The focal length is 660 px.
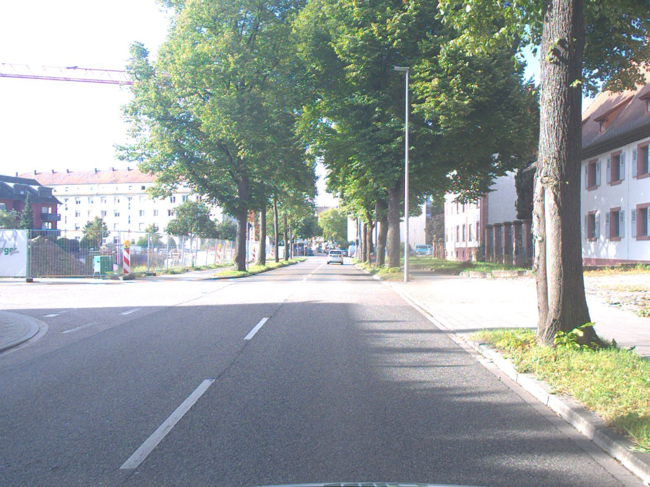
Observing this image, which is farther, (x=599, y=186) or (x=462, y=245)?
(x=462, y=245)

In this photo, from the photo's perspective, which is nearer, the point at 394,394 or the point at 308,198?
the point at 394,394

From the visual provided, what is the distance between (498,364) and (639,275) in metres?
16.1

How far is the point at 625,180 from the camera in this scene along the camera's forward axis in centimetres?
3442

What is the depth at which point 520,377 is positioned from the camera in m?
7.35

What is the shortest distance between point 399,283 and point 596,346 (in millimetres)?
16702

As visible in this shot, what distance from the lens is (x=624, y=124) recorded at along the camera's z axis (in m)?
34.9

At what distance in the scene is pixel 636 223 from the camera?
3292 centimetres

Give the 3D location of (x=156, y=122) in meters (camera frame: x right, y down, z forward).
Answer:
(-8.63, -5.93, 33.86)

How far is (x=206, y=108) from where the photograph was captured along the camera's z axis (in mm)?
31890

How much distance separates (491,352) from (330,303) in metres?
7.70

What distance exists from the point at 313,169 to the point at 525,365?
5605cm

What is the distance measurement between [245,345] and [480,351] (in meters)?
3.42

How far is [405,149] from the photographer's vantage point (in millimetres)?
30872

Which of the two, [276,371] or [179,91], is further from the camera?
[179,91]

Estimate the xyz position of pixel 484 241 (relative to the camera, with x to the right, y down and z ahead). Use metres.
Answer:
(16.58, -0.23, 67.57)

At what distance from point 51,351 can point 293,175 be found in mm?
41839

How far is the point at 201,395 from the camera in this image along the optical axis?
652cm

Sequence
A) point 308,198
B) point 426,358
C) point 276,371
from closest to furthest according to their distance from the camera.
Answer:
point 276,371 < point 426,358 < point 308,198

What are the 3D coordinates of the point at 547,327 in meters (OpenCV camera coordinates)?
(2.75, 0.99, 8.06)

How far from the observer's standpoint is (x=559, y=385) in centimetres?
642

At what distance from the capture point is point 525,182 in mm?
52374

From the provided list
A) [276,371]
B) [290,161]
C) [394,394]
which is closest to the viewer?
[394,394]
